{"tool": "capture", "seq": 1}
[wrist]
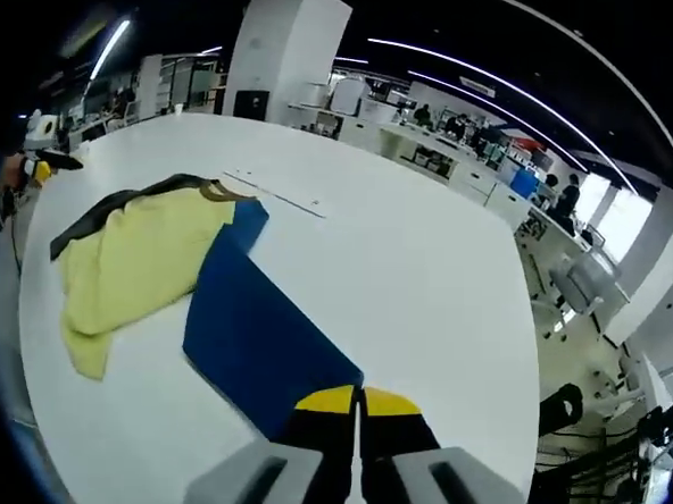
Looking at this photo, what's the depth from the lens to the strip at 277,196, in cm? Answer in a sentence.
Seen from the camera, the strip at 277,196 lies at a depth of 45.7 cm.
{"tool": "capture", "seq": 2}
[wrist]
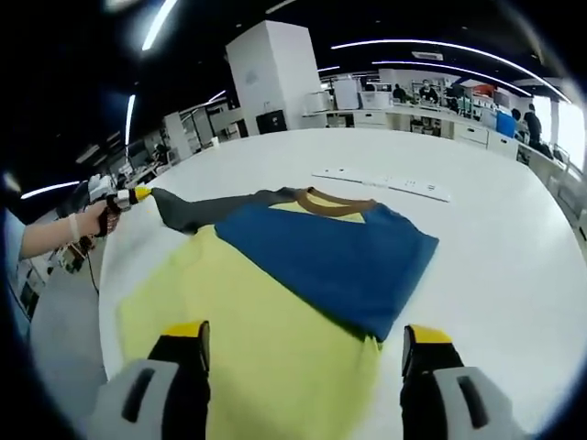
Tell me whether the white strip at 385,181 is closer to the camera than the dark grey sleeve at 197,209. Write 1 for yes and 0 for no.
1
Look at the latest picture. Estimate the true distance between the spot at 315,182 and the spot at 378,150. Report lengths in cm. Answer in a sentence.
Measured point to point, the spot at 315,182 and the spot at 378,150 are 27.0 cm apart.
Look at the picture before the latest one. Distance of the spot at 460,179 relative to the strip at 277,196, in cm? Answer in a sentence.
The straight-line distance between the strip at 277,196 and the spot at 460,179 is 189.2 cm.
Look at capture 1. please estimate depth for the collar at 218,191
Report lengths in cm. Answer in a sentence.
The collar at 218,191 lies at roughly 41.6 cm from the camera.
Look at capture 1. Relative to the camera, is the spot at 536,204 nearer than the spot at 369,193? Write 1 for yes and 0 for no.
0
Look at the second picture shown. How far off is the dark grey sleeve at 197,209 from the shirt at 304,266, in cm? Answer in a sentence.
The 3D distance between the shirt at 304,266 and the dark grey sleeve at 197,209 comes to 33.9 cm.
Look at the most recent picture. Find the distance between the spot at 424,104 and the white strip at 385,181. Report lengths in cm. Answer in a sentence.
In the real scene, the spot at 424,104 and the white strip at 385,181 are separated by 486.7 cm, point to point.
